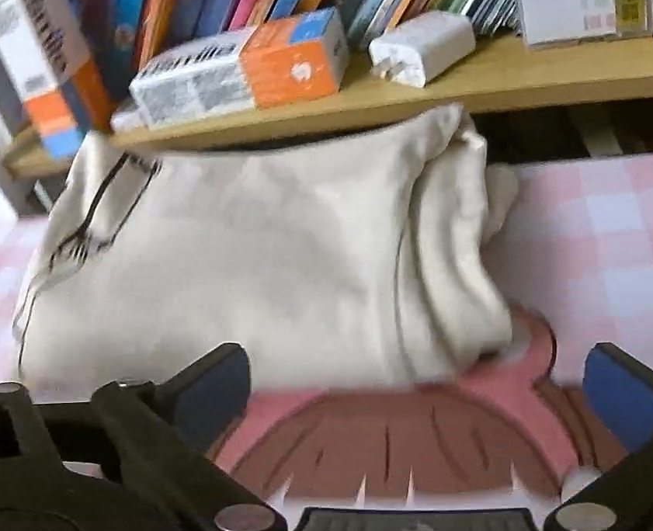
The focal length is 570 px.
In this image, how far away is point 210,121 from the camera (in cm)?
37.1

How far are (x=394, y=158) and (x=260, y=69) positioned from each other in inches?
5.21

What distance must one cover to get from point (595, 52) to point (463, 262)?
0.181m

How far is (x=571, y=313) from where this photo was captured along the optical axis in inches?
8.93

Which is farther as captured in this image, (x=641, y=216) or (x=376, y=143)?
(x=376, y=143)

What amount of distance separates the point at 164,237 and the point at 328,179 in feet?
0.292

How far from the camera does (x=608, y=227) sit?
252 mm

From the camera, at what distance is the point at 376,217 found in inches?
9.50

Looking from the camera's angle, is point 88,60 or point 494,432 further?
point 88,60

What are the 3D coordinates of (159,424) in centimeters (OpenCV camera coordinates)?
(-2.4, 2.3, 7.9)

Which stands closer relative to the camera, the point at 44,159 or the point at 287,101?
the point at 287,101

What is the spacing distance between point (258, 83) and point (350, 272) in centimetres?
17.4

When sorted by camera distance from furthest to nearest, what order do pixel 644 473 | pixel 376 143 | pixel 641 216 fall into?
pixel 376 143 > pixel 641 216 > pixel 644 473

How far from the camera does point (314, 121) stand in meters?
0.343

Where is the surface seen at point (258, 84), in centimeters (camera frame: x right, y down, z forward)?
(-4.5, -11.2, 34.9)

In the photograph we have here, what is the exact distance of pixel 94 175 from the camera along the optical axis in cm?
32.6

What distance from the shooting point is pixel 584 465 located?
7.06 inches

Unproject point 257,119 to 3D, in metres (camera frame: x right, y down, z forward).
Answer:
(-0.045, -0.090, 0.355)

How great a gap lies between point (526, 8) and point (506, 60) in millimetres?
34

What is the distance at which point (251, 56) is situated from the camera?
1.108 feet

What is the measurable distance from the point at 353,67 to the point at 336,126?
0.162 feet

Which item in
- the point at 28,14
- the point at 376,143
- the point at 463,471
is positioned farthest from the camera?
the point at 28,14

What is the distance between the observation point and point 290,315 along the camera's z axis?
0.725 feet
